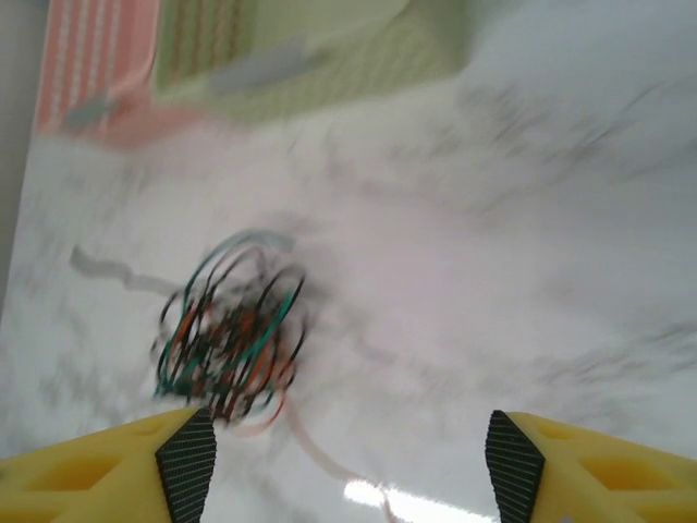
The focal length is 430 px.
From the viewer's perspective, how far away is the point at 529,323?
8.60 inches

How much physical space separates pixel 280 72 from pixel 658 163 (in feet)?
0.637

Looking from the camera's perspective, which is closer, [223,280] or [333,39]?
[333,39]

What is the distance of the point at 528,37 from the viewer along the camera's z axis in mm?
237

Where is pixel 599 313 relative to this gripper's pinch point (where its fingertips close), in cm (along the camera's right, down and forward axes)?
(11.8, -1.3, 10.8)

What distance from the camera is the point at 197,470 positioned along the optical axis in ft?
0.283

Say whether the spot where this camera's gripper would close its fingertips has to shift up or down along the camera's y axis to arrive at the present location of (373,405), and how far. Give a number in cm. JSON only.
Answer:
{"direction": "down", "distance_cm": 5.1}

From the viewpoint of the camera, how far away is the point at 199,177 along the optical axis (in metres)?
0.394

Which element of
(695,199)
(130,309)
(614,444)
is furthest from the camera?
(130,309)

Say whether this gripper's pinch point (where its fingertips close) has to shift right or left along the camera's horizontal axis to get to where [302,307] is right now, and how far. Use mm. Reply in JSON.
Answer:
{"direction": "left", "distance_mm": 33}

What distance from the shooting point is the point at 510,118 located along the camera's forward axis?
0.778 feet

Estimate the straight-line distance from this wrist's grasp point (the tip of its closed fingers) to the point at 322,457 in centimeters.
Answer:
20.7

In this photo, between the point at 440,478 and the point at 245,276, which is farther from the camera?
the point at 245,276

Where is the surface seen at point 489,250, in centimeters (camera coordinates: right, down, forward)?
(7.7, -0.8, 23.5)

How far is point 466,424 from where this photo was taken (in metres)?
0.230

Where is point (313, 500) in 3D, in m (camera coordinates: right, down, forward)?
(-0.023, 0.154, 0.279)

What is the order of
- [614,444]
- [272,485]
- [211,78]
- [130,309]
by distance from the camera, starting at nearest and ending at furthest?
[614,444] → [211,78] → [272,485] → [130,309]

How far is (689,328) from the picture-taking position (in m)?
0.182

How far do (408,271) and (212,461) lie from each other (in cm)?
18.3

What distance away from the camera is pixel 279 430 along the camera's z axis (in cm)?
30.3

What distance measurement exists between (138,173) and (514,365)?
1.374 feet

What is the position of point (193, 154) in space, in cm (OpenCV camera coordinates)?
(-14.7, -10.5, 40.5)

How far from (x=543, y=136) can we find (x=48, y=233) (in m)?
0.615

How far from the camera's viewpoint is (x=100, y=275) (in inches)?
18.75

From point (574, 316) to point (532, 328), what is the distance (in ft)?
0.068

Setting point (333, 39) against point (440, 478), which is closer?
point (333, 39)

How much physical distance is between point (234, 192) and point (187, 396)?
0.554 ft
